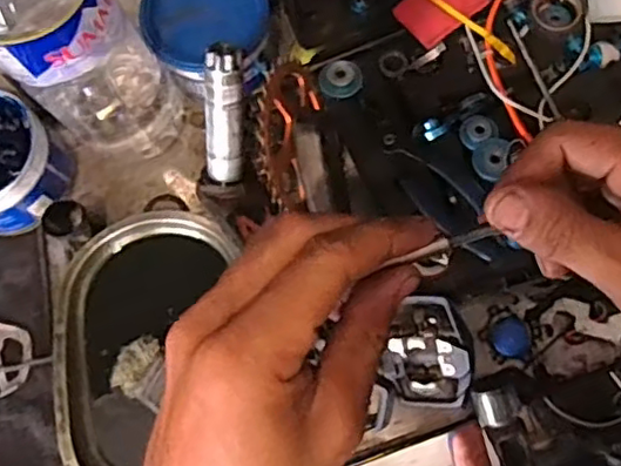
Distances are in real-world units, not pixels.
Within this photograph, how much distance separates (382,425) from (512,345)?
124mm

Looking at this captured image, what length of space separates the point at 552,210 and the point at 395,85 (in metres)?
0.357

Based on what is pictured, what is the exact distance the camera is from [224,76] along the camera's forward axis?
0.536 m

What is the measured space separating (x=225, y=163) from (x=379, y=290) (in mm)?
337

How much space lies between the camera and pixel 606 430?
3.404 ft

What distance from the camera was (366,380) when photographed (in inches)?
10.38

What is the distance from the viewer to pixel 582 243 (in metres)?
0.258

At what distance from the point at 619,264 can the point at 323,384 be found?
0.116 meters

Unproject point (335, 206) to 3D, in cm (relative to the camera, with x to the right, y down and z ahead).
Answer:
(2.1, -2.2, 54.7)

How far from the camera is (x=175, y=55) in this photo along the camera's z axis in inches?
23.12

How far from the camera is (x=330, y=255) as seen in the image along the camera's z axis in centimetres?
24.5

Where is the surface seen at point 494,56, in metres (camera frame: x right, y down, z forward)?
(0.163, -0.155, 0.588)

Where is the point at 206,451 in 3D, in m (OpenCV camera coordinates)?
(-0.031, 0.067, 0.238)

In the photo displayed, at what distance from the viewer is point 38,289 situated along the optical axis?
2.078ft

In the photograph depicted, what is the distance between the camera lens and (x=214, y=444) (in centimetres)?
23.5

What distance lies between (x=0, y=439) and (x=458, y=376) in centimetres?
35.6

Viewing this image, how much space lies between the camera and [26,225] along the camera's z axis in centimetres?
62.1

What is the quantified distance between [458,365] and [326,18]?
315 mm
